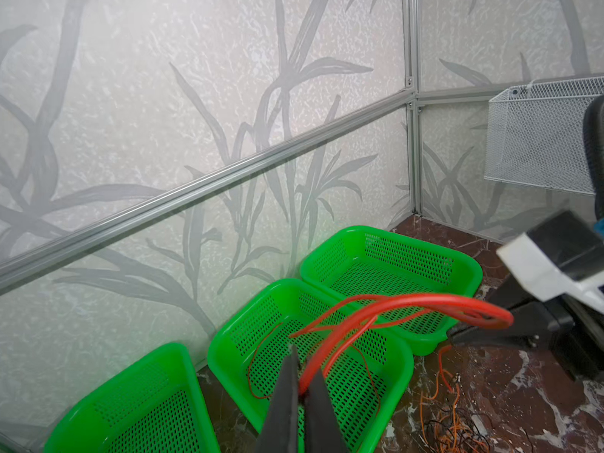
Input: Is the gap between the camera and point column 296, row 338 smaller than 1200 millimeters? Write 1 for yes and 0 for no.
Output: 1
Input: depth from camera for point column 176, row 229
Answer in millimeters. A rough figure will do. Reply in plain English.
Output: About 550 millimeters.
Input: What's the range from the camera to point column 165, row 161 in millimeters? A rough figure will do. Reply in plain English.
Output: Looks like 503 millimeters.
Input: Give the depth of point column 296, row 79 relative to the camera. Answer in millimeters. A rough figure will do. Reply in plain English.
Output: Roughly 599 millimeters.
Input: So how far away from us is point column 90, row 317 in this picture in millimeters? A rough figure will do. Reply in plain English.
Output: Estimated at 505 millimeters.
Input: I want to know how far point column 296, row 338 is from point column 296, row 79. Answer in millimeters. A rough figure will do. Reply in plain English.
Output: About 580 millimeters, straight-line.
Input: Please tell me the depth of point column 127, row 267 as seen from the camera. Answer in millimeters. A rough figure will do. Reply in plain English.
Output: Approximately 519 millimeters.
